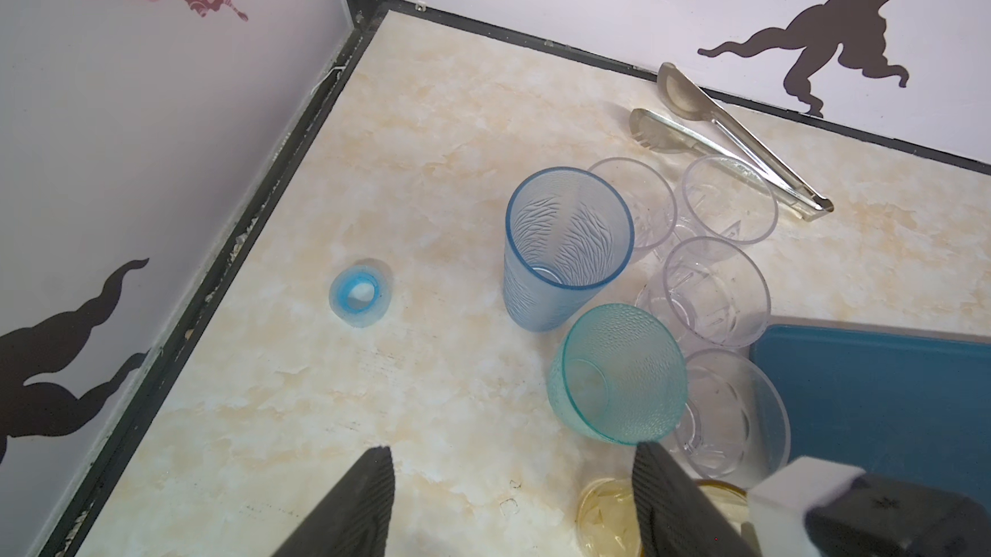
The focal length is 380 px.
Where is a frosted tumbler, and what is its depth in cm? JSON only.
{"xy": [635, 415], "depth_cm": 22.7}
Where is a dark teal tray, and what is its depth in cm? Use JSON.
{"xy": [931, 412], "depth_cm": 35.0}
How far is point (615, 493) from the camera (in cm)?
29.3
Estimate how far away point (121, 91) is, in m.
0.28
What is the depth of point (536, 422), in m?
0.32
